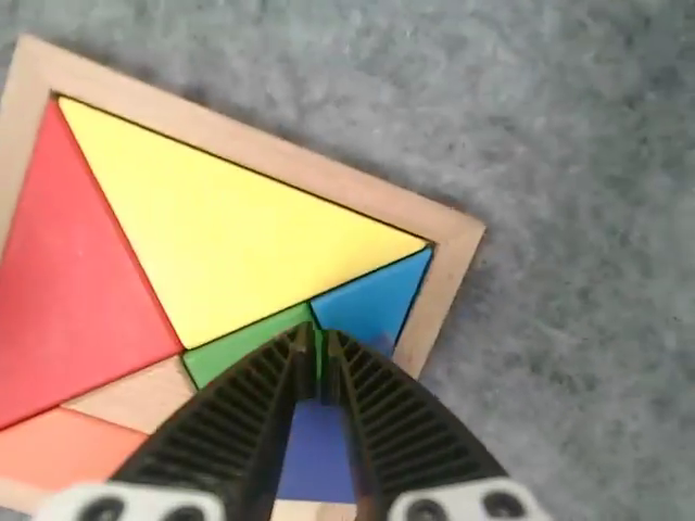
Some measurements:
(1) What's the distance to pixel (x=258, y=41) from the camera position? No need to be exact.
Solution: ~5 inches.
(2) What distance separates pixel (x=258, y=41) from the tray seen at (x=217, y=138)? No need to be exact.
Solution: ~1 inch.
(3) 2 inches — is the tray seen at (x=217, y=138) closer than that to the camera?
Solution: Nope.
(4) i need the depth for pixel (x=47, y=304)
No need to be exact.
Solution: ~5 inches.
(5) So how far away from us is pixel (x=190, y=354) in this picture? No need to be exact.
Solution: ~5 inches.
